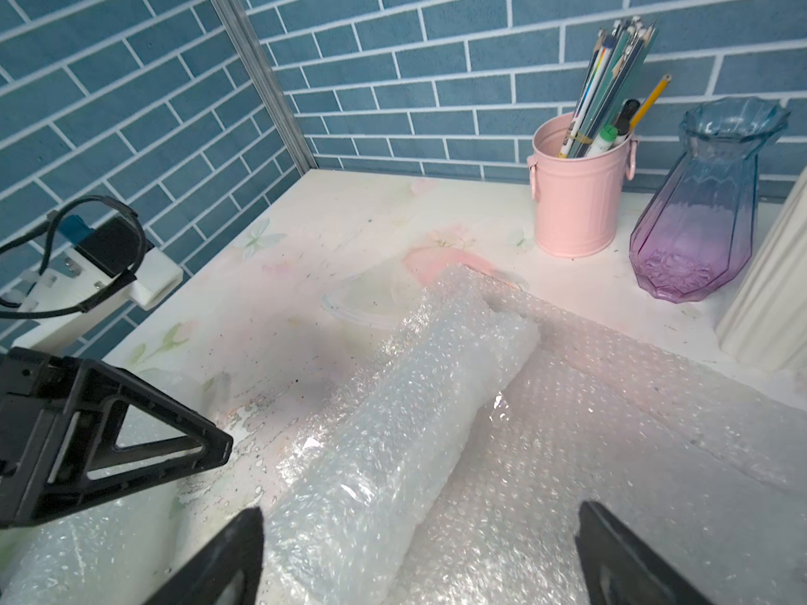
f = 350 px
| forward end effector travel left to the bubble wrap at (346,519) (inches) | 3.1 |
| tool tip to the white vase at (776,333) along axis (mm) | 164 |
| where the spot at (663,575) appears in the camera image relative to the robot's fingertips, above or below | below |
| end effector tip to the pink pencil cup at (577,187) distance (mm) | 348 |
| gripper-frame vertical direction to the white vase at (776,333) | down |
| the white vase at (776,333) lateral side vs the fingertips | right |
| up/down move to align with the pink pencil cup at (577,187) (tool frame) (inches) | 1.7 up |
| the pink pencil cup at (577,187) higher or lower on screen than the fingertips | higher |
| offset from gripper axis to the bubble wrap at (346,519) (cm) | 4.1 to the left; 11.2 down |
